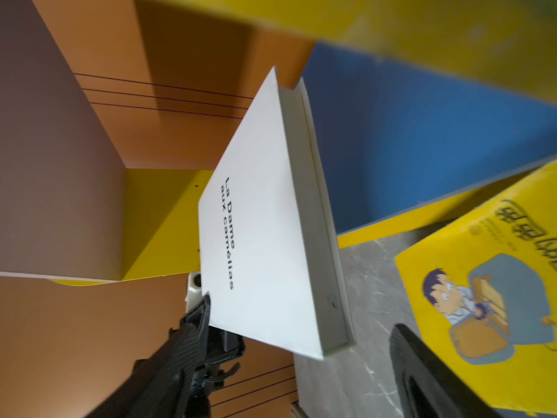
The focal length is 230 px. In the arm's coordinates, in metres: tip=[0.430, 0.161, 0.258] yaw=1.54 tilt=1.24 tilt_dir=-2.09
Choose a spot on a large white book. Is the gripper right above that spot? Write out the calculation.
Large white book: pixel (271, 267)
Going straight down, the gripper lands at: (550, 275)
Offset right in the image: about -0.063 m
Offset up in the image: about 0.009 m
Image right, in the arm's axes = (cos(yaw), sin(yaw)) = (cos(1.54), sin(1.54)) = (0.031, 1.000)
Image up, in the arm's axes = (-sin(yaw), cos(yaw)) = (-1.000, 0.031)
Move = offset right * image right + offset up * image up = -0.063 * (0.031, 1.000) + 0.009 * (-1.000, 0.031) = (-0.011, -0.063) m
New position = tip + move = (0.430, 0.161) + (-0.011, -0.063) = (0.419, 0.098) m
Distance to move = sqrt((-0.011)^2 + (-0.063)^2) = 0.064 m
Lined up (within 0.02 m)? 0.064 >= 0.02, so no
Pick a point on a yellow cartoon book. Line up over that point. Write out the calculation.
Yellow cartoon book: pixel (519, 280)
Going straight down, the gripper lands at: (550, 275)
Offset right in the image: about -0.018 m
Offset up in the image: about -0.009 m
Image right, in the arm's axes = (cos(yaw), sin(yaw)) = (cos(1.54), sin(1.54)) = (0.031, 1.000)
Image up, in the arm's axes = (-sin(yaw), cos(yaw)) = (-1.000, 0.031)
Move = offset right * image right + offset up * image up = -0.018 * (0.031, 1.000) + (-0.009) * (-1.000, 0.031) = (0.008, -0.018) m
New position = tip + move = (0.430, 0.161) + (0.008, -0.018) = (0.438, 0.143) m
Distance to move = sqrt(0.008^2 + (-0.018)^2) = 0.01970 m
Lined up to begin with (within 0.02 m)? 0.01970 < 0.02, so yes
